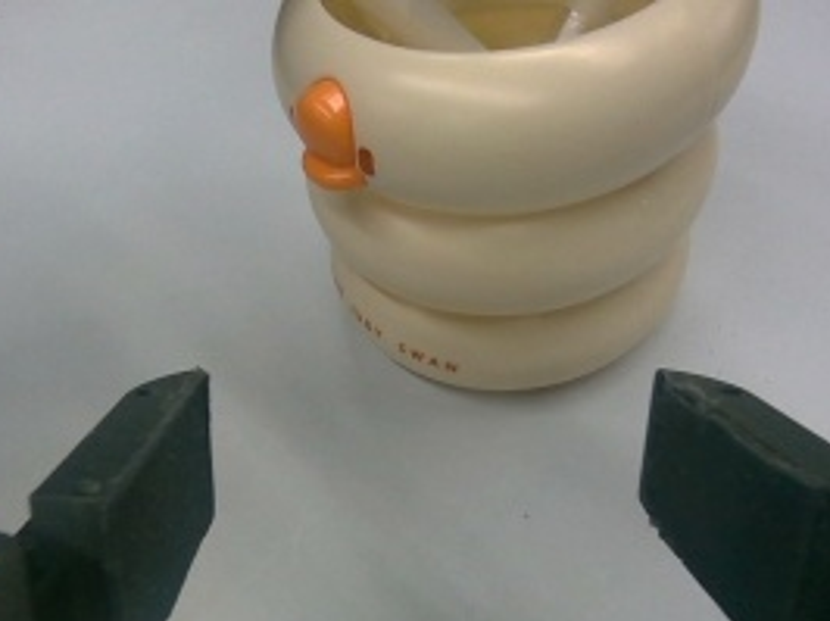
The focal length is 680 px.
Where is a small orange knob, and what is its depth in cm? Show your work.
Location: (326, 120)
Edges: (315, 84), (337, 188)
Size in the image = √((337 − 315)² + (188 − 84)²) = 106 px
True size ≈ 2.0 cm
Depth = focal length × true size ÷ size in the image = 680 × 2.0 ÷ 106 = 12.8 cm
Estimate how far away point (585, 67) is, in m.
0.115
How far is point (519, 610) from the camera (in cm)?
15.9
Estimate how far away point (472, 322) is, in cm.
16.5
